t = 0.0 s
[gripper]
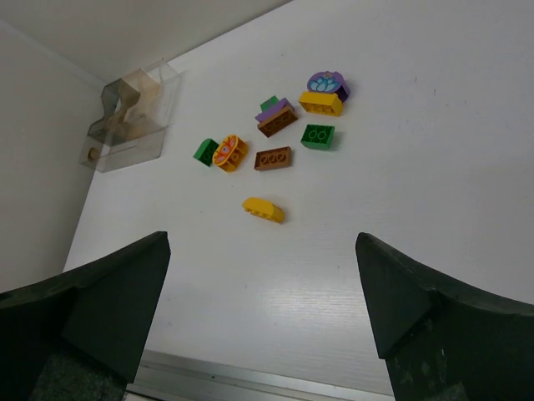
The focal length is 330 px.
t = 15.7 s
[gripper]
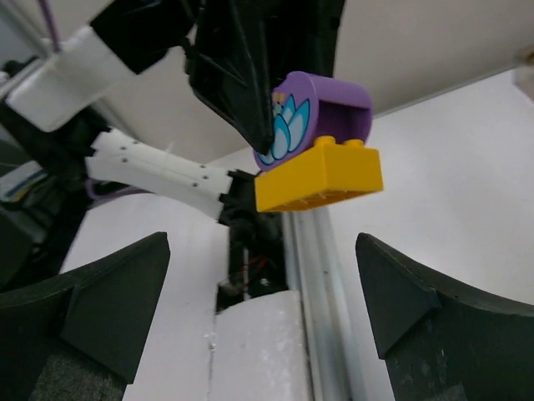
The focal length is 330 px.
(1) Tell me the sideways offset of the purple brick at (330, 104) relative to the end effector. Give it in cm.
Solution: Right: 3.0 cm.
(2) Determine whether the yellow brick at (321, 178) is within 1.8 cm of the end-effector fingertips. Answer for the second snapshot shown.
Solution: No.
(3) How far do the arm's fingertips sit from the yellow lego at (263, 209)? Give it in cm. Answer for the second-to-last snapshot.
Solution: ~33.4 cm.
